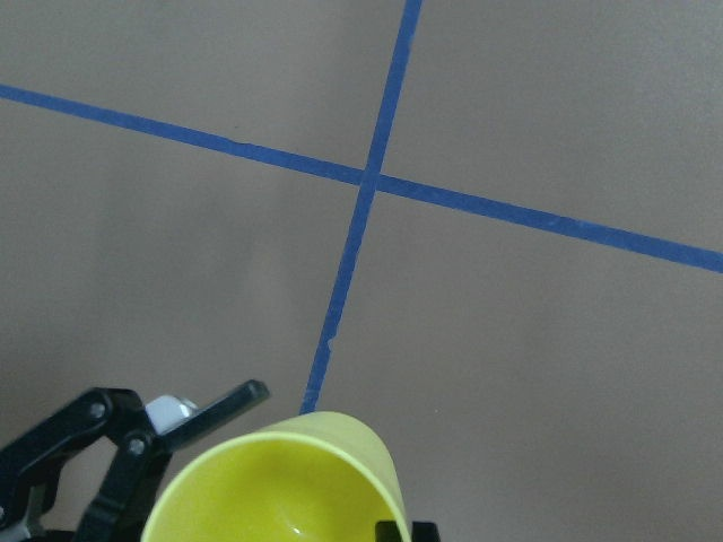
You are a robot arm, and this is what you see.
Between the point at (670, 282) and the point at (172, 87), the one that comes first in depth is the point at (670, 282).
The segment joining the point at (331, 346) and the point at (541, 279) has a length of 0.133 m.
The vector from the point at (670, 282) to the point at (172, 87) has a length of 0.334 m.
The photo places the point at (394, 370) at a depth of 0.318 m.
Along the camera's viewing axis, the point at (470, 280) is 0.305 m out.
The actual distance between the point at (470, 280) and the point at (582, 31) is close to 0.151 m.
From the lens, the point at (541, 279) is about 0.294 m away.
